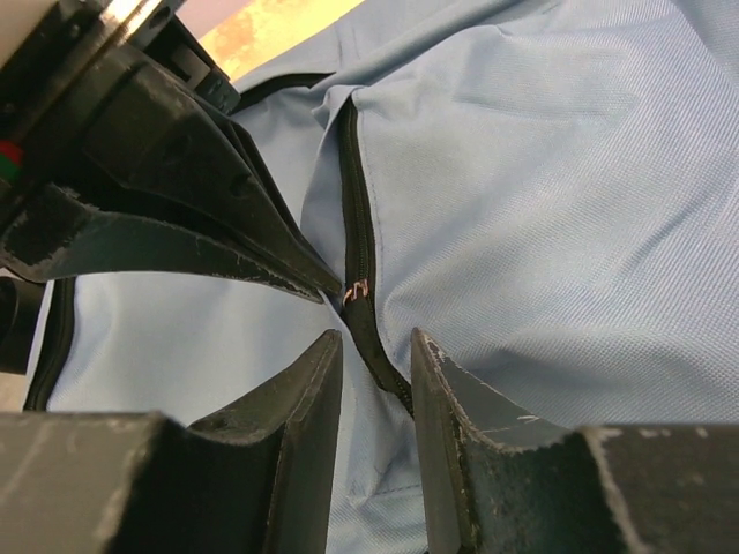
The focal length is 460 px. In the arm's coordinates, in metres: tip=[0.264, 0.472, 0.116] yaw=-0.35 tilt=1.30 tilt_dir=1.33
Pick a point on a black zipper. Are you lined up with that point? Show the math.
Black zipper: pixel (358, 312)
Going straight down, the gripper lands at: (403, 358)
Offset right in the image ≈ -0.019 m
Offset up in the image ≈ 0.021 m
Image right, in the arm's axes = (cos(yaw), sin(yaw)) = (cos(-0.35), sin(-0.35)) = (0.939, -0.343)
Image up, in the arm's axes = (-sin(yaw), cos(yaw)) = (0.343, 0.939)
Move = offset right * image right + offset up * image up = -0.019 * (0.939, -0.343) + 0.021 * (0.343, 0.939) = (-0.011, 0.026) m
Goal = tip + move = (0.264, 0.472) + (-0.011, 0.026) = (0.253, 0.498) m
Distance to move = sqrt((-0.011)^2 + 0.026^2) = 0.028 m
Lined up (within 0.02 m)? 0.028 >= 0.02, so no
